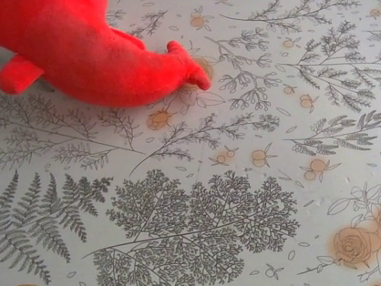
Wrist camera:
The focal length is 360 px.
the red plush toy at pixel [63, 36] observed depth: 287 millimetres
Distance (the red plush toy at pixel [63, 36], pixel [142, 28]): 106 millimetres
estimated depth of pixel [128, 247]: 266 millimetres
